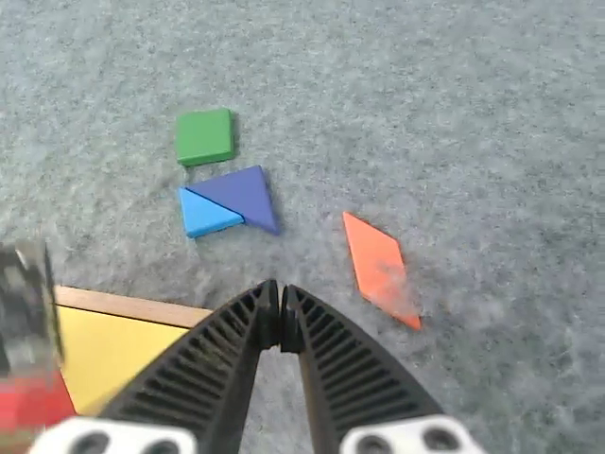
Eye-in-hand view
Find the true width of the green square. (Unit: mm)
About 40 millimetres.
